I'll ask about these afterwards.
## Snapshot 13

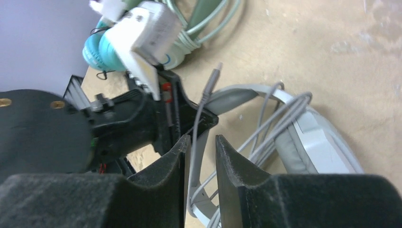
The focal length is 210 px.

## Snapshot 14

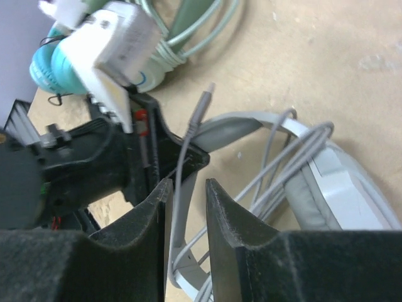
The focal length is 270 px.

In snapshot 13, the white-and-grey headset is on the right.
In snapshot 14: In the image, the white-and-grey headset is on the right.
